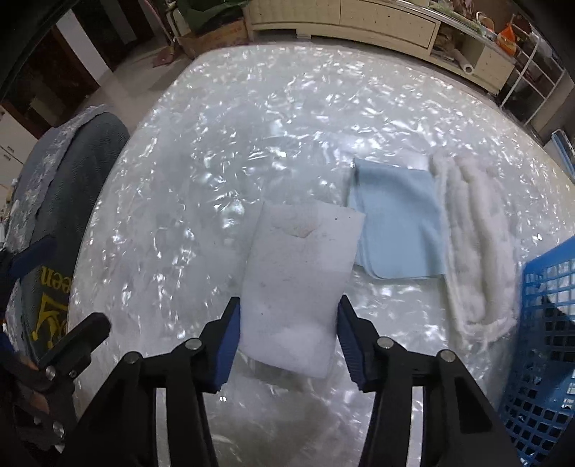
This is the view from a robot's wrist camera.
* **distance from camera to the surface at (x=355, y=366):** 3 inches
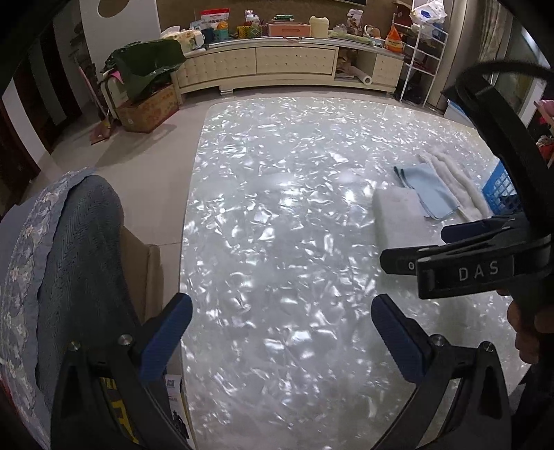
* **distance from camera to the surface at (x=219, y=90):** 50 inches
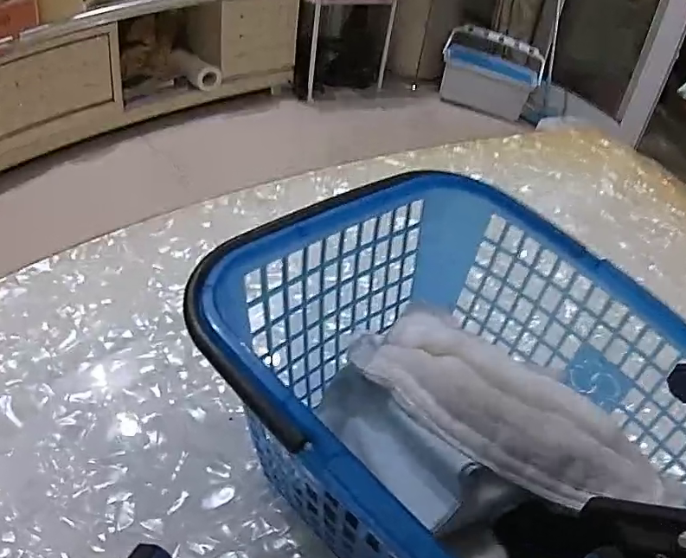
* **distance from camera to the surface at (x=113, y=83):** 54 inches
